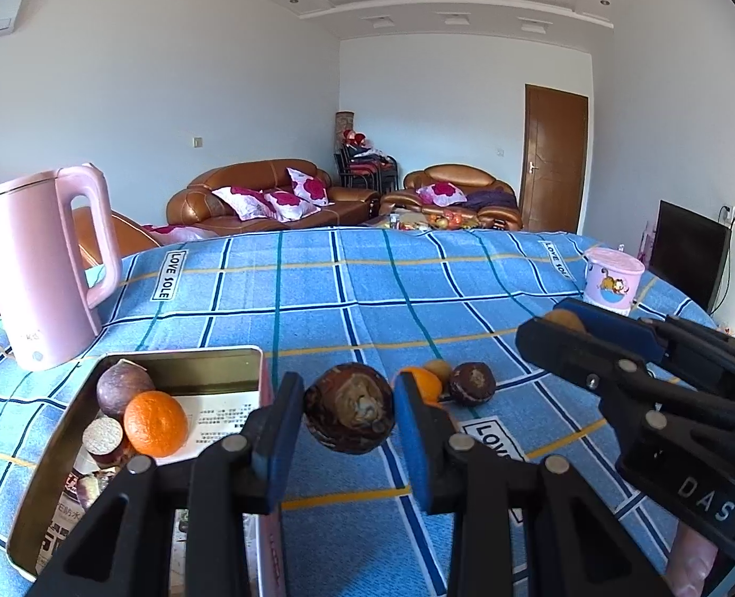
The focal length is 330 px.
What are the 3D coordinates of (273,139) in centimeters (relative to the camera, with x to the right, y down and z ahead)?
(-99.1, -172.1, 308.2)

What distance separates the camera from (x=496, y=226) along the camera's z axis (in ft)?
9.685

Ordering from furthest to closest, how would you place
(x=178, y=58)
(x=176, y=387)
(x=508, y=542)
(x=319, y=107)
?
1. (x=319, y=107)
2. (x=178, y=58)
3. (x=176, y=387)
4. (x=508, y=542)

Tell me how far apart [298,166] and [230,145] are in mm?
803

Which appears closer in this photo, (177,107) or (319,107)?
(177,107)

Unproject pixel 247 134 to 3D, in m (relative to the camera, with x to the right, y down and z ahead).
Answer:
(-1.159, -1.622, 2.736)

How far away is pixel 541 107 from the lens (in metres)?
3.170

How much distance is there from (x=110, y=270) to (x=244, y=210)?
1.960 meters

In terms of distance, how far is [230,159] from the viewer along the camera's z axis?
262.7cm

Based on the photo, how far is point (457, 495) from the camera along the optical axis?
0.212ft

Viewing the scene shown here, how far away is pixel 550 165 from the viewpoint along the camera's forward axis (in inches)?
135.61

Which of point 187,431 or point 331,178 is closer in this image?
point 187,431

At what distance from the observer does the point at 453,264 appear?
1.501 feet

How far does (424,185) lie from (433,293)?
352.6 centimetres

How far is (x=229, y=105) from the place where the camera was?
7.946 ft

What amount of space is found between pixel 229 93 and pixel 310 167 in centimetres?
123.1

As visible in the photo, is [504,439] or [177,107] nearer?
[504,439]

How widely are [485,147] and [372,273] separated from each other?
4040 millimetres

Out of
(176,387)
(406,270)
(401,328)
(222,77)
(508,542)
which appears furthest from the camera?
(222,77)

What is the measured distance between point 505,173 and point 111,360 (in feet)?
14.235

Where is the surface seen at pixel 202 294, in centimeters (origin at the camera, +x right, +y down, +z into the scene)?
(-20.4, -0.5, 36.4)

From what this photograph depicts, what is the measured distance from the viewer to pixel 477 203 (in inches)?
126.73

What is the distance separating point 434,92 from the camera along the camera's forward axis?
3.586 metres
